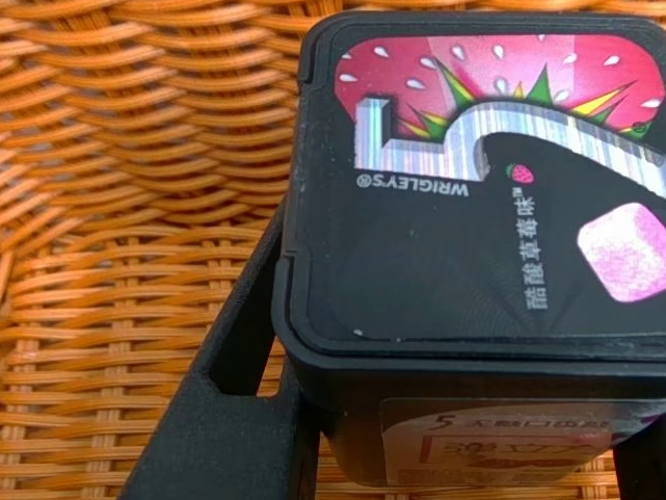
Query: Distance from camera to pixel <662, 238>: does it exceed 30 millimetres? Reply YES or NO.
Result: YES.
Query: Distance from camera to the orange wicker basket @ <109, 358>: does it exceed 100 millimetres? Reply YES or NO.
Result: YES.
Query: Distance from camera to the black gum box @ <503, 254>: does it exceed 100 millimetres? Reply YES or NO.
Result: NO.
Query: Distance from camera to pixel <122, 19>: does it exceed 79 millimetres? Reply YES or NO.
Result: YES.
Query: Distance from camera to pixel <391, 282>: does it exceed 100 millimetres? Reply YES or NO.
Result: NO.
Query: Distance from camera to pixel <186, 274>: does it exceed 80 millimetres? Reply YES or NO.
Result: YES.
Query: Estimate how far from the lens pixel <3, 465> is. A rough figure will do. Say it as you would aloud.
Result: One hundred seventy-eight millimetres.
